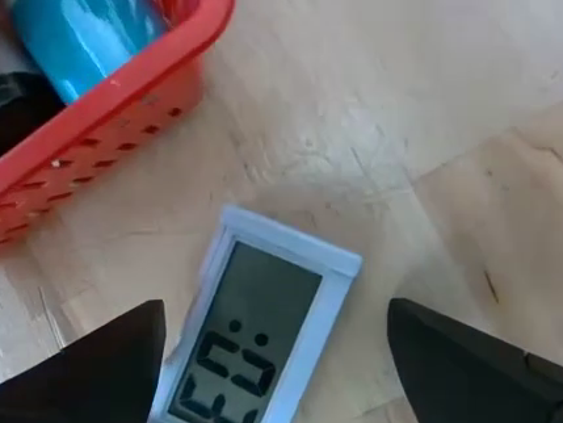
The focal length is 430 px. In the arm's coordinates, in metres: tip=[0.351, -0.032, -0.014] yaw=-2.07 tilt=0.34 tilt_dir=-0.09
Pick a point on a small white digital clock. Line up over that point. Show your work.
Small white digital clock: pixel (256, 338)
Going straight down, the gripper lands at: (279, 314)
Offset right in the image ≈ -0.003 m
Offset up in the image ≈ -0.001 m
Image right, in the arm's axes = (cos(yaw), sin(yaw)) = (cos(-2.07), sin(-2.07)) = (-0.479, -0.878)
Image up, in the arm's axes = (-sin(yaw), cos(yaw)) = (0.878, -0.479)
Move = offset right × image right + offset up × image up = -0.003 × (-0.479, -0.878) + (-0.001) × (0.878, -0.479) = (0.001, 0.003) m
Goal = tip + move = (0.351, -0.032) + (0.001, 0.003) = (0.352, -0.029) m
Distance to move = √(0.001² + 0.003²) = 0.003 m
Already lined up (within 0.02 m)? 0.003 < 0.02, so yes
